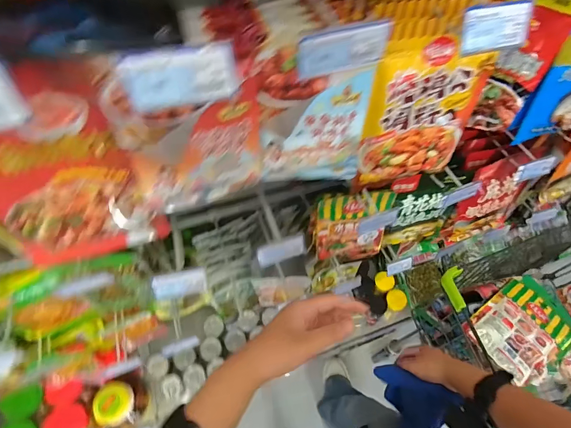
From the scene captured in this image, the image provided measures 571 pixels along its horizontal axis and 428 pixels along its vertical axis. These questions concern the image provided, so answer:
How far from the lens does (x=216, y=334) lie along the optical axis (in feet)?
3.633

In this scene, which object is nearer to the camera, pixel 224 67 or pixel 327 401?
pixel 224 67

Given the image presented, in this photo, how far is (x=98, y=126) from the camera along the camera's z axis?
1.185 feet

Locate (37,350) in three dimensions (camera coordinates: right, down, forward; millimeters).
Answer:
(-590, 327, 878)

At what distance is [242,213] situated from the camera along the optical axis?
108.0 centimetres

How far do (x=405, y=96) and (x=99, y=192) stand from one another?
382mm

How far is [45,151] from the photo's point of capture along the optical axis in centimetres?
36.3

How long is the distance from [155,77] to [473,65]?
37.7 centimetres

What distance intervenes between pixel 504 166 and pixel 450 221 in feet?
0.735

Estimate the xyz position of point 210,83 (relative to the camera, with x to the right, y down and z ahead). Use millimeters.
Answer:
(-58, -103, 275)

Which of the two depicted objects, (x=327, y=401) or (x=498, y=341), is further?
(x=327, y=401)

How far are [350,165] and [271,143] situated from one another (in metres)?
0.119

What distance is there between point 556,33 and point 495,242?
3.454 feet

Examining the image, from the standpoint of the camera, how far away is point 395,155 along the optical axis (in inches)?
19.55

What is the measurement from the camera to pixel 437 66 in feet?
1.320

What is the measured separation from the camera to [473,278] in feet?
4.221

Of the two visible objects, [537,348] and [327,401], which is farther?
[327,401]

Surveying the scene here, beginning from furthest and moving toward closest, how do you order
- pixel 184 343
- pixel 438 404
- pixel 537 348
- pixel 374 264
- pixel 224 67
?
1. pixel 374 264
2. pixel 184 343
3. pixel 537 348
4. pixel 438 404
5. pixel 224 67

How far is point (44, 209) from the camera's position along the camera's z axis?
401mm

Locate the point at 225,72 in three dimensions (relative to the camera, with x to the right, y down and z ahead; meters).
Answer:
(-0.046, -0.112, 0.275)

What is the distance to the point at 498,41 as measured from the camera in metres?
0.316

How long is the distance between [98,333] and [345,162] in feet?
2.811

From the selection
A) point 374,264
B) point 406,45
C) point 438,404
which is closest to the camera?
point 406,45
